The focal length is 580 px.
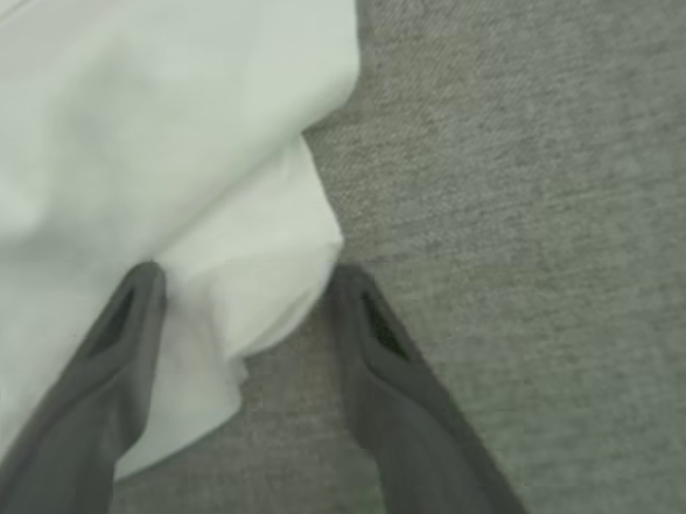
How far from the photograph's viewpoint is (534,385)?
0.097m

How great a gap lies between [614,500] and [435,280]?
1.62 inches

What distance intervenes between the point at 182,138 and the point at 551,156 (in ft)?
0.203

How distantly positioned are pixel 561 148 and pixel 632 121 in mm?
13

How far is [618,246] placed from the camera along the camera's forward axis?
0.102 metres

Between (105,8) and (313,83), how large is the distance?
41mm

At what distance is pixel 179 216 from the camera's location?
0.095 m

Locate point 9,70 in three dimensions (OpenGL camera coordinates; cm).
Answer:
(-5.9, 3.4, -9.3)

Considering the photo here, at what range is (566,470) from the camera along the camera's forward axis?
0.096m

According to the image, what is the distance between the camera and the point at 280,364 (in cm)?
9.6

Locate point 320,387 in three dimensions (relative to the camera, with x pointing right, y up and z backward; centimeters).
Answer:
(-0.4, -2.1, -9.4)

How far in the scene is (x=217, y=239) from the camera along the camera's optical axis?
0.098m

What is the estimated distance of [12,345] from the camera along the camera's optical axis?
0.291 ft

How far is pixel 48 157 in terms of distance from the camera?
0.089m

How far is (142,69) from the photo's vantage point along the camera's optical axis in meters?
0.095

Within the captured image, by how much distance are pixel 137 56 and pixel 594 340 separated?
0.088 metres

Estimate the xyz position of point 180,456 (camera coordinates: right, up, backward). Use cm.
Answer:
(-2.5, -3.2, -8.9)

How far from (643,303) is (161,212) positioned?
7.9 centimetres
